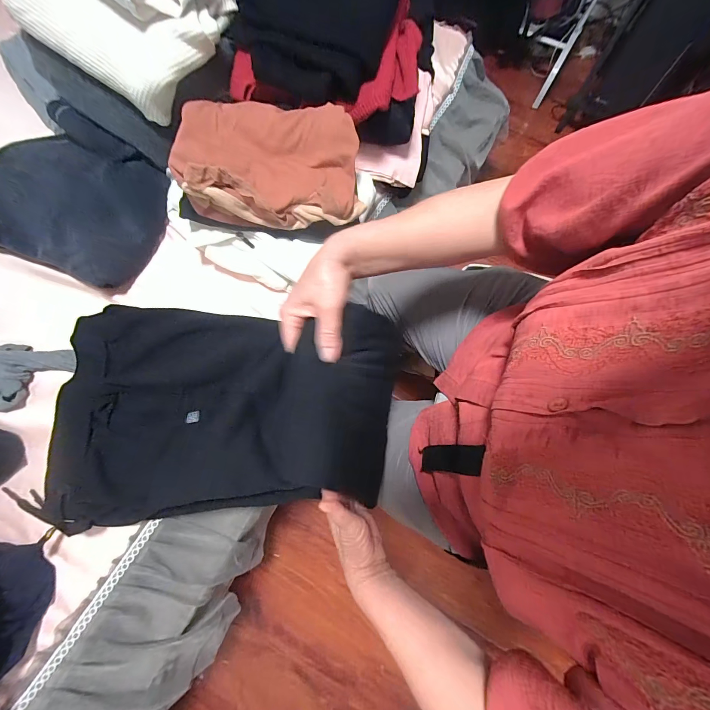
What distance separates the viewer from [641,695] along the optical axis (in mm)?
159

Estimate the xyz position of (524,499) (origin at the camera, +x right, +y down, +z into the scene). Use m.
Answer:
(0.120, 0.103, 0.232)

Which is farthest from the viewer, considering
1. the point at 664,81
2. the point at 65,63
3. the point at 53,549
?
the point at 664,81

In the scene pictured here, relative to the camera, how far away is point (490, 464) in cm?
26.8

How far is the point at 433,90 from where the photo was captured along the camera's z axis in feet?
2.42

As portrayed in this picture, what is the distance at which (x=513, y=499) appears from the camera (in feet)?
0.79

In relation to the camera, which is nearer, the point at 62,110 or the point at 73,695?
the point at 73,695

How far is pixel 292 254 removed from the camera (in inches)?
23.29

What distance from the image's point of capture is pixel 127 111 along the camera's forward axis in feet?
1.86

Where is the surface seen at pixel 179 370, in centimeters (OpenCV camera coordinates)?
(-28.1, 2.5, 52.4)

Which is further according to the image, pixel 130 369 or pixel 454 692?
pixel 130 369

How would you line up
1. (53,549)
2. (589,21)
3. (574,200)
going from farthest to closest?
(589,21) → (53,549) → (574,200)

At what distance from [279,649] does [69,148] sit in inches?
47.13

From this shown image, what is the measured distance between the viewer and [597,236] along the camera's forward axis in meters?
0.27

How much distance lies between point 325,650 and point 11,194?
47.41 inches

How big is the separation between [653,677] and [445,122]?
924mm

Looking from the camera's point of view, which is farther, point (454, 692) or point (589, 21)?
point (589, 21)

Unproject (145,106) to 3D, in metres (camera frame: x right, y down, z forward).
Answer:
(-0.343, -0.407, 0.536)

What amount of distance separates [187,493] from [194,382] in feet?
0.54

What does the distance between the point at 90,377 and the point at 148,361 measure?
81mm

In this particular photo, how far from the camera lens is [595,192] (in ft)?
0.85

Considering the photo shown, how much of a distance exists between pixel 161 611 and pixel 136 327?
1.547 ft

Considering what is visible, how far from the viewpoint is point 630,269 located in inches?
8.74
